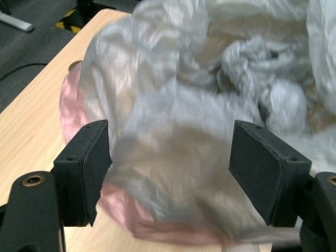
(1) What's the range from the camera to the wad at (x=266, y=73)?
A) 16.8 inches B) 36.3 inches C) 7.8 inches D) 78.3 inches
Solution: C
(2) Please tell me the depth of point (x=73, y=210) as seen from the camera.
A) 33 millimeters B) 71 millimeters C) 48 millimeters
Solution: B
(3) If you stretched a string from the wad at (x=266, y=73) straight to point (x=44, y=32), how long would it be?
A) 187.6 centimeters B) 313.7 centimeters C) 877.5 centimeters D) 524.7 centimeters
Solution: A
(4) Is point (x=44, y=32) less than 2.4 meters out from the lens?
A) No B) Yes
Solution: B
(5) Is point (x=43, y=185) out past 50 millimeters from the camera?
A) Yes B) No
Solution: A
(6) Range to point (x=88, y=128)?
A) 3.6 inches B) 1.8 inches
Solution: A
